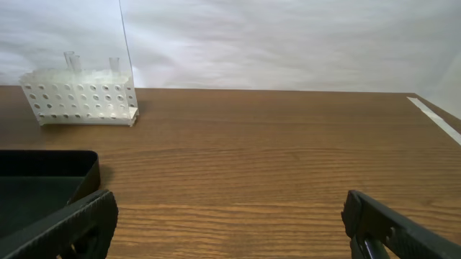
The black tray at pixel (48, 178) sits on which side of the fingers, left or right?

Relative to my fingers, the black tray at pixel (48, 178) is on my left.

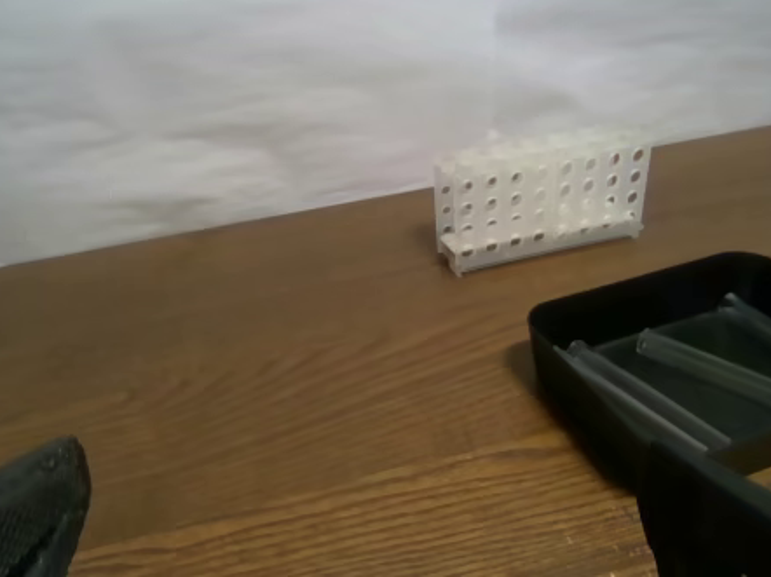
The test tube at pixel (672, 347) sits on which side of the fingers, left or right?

Relative to my fingers, the test tube at pixel (672, 347) is on my right.

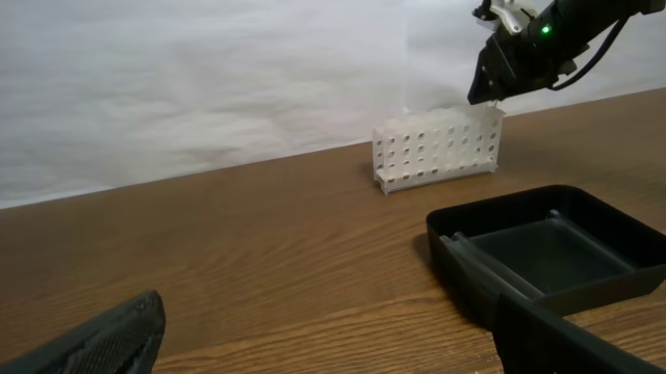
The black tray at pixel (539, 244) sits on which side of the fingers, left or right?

Relative to my fingers, the black tray at pixel (539, 244) is on my right.

